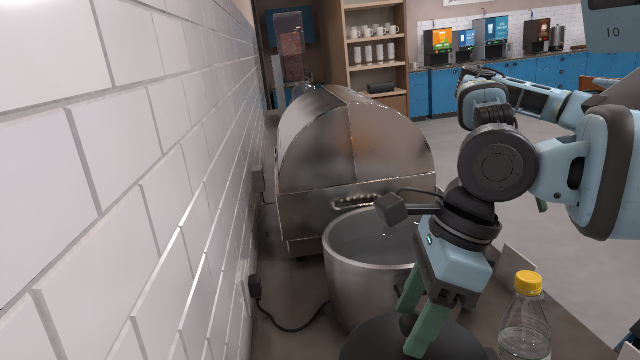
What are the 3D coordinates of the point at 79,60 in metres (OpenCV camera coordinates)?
(-0.152, -0.076, 0.250)

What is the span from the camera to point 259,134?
203.2 centimetres

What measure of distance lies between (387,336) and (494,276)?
500 mm

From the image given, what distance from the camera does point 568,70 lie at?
256.02 inches

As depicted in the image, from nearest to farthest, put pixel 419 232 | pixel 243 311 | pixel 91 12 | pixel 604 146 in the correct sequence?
1. pixel 91 12
2. pixel 604 146
3. pixel 419 232
4. pixel 243 311

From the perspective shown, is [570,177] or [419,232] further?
[419,232]

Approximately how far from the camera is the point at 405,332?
44.6cm

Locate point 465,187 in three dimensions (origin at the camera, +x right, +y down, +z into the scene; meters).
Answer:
(0.137, 0.007, 0.372)

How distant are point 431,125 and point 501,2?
8.320ft

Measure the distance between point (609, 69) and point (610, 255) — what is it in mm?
5725

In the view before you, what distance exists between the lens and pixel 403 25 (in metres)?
4.487

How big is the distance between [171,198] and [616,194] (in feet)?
1.289

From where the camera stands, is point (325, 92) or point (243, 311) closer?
point (243, 311)

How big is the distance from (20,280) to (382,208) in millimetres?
281

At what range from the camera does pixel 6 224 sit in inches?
6.57

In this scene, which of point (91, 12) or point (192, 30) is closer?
point (91, 12)

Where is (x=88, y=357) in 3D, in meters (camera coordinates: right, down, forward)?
(-0.125, 0.096, 0.214)

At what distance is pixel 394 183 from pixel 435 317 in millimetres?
595

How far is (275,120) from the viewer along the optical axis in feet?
10.441

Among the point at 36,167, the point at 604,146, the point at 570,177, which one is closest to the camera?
the point at 36,167

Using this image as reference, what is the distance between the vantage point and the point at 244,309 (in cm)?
76.0

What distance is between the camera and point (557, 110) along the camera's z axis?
995mm

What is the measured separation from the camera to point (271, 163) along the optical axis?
1.972 metres
